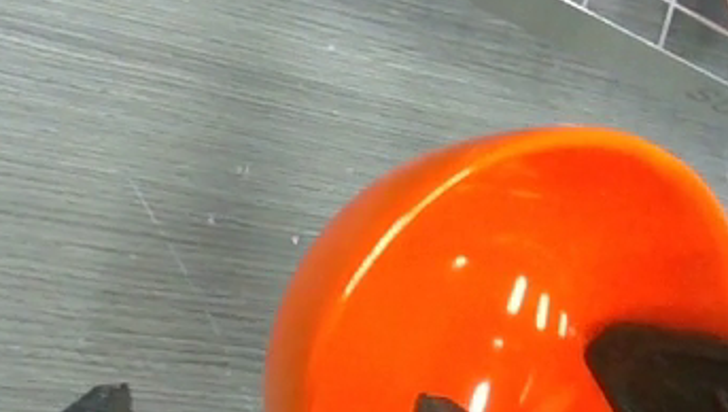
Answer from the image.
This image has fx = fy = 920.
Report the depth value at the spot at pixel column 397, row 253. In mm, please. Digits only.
199
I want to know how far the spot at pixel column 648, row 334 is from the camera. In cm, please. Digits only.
21.4
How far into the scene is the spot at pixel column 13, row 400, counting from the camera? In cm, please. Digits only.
30.6
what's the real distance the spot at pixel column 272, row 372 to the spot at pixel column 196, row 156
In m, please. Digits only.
0.187
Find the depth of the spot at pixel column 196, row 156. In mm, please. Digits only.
344
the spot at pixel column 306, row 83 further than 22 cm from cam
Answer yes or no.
yes
